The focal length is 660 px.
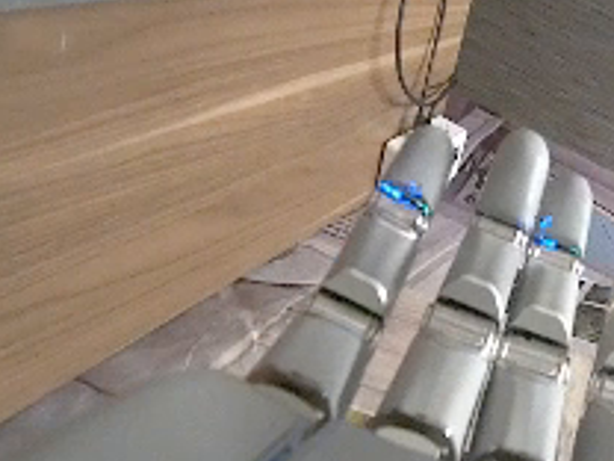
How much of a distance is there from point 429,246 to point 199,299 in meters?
0.26

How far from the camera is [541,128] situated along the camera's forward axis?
6.708 ft

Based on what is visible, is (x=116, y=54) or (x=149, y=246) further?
(x=149, y=246)

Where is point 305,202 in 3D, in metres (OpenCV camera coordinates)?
(0.005, -0.026, 0.745)

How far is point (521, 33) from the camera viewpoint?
1999 millimetres

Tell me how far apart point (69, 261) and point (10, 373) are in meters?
0.08

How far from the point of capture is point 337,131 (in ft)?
2.43

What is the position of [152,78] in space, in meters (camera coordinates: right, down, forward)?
(-0.093, -0.091, 0.521)

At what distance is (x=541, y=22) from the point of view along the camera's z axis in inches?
76.60

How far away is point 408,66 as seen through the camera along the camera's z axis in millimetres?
799

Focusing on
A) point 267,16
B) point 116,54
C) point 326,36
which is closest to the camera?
point 116,54

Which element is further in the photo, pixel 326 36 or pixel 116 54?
pixel 326 36

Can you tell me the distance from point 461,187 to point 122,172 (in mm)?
523

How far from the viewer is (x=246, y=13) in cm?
56.3

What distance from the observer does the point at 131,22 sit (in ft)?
1.61

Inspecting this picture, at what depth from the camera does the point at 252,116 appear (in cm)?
62.0

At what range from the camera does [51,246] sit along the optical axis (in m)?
0.52

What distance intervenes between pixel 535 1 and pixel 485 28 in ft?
0.59

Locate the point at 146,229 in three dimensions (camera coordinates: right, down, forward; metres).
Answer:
(-0.111, 0.002, 0.577)

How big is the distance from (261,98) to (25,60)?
7.97 inches

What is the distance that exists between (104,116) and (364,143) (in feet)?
1.12

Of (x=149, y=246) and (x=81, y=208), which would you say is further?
(x=149, y=246)

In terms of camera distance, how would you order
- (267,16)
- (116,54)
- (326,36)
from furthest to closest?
(326,36)
(267,16)
(116,54)
